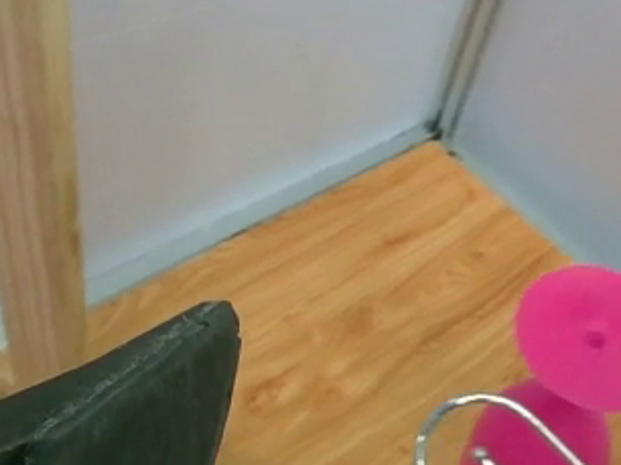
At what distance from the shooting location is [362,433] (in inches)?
26.04

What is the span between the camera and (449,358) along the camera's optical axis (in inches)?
28.41

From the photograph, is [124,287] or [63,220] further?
[124,287]

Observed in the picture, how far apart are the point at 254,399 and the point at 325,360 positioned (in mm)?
72

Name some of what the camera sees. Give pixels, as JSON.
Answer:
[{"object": "curled hook", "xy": [486, 463]}, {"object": "magenta glass", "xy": [611, 338]}]

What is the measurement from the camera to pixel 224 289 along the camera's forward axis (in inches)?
29.25

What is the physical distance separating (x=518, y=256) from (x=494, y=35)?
9.82 inches

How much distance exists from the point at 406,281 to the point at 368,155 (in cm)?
18.4

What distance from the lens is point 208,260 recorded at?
30.03 inches

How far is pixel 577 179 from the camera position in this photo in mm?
848

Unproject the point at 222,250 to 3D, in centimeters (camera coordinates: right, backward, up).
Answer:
(-8.0, -77.3, -1.7)

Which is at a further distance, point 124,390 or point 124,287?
point 124,287

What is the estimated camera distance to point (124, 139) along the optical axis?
658 mm

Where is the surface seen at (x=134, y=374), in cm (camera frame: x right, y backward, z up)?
(-2.3, -11.3, -1.9)

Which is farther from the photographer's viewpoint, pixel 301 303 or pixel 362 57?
pixel 362 57

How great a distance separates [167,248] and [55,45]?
1.462 ft

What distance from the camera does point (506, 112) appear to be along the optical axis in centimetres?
89.3

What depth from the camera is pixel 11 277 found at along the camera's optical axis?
1.483 ft
